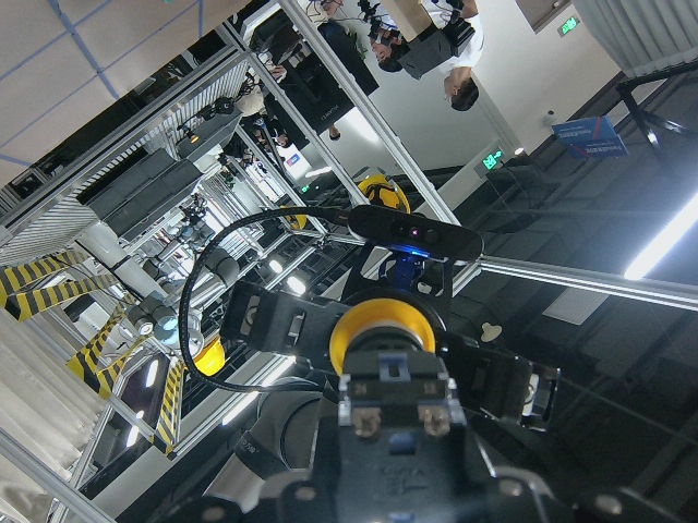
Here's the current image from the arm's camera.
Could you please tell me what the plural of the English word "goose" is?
It is "geese".

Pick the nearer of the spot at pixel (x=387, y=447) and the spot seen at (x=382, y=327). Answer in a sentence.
Pretty sure it's the spot at pixel (x=387, y=447).

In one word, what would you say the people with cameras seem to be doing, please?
Filming

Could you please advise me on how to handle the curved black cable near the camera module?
Please move it gently and avoid kinking it or pulling on its ends.

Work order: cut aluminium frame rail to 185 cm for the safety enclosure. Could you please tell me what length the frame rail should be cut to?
The frame rail should be cut to 185 cm.

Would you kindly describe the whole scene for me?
The view appears tilted and partly upside down, with a dark robotic mechanism bearing a yellow ring in the foreground. Behind it are metal frames, yellow-and-black striped barriers and bright strip lights in a large indoor space. Several people can be seen near the top, beside a light-coloured wall and green exit signs.

